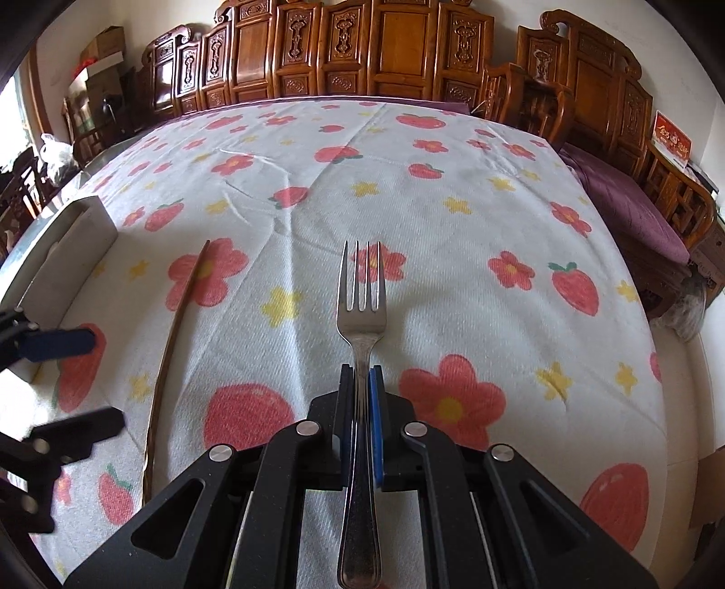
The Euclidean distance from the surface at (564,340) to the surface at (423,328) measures ten centimetres.
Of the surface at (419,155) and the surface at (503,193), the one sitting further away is the surface at (419,155).
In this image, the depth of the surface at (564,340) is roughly fourteen centimetres.
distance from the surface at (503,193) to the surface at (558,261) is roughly ten centimetres
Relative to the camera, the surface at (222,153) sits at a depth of thirty-one centimetres.
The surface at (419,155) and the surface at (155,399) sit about thirty-three centimetres from each other.
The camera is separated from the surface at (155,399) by twelve centimetres.
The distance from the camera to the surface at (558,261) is eighteen centimetres.
